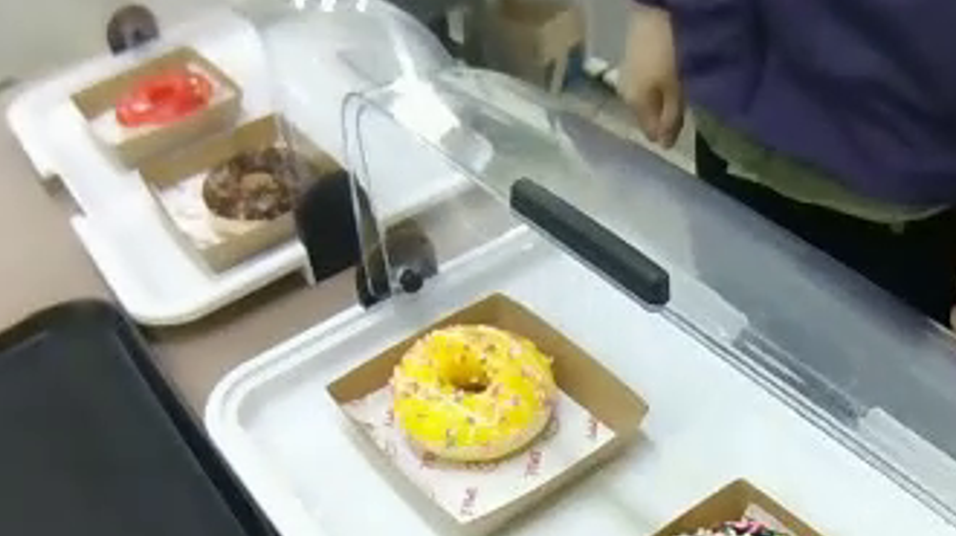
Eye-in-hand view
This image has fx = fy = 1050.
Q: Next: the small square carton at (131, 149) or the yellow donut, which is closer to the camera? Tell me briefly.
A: The yellow donut is closer.
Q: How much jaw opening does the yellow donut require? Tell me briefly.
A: About 9.0 centimetres across.
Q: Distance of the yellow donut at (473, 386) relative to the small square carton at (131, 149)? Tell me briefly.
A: About 45.1 centimetres.
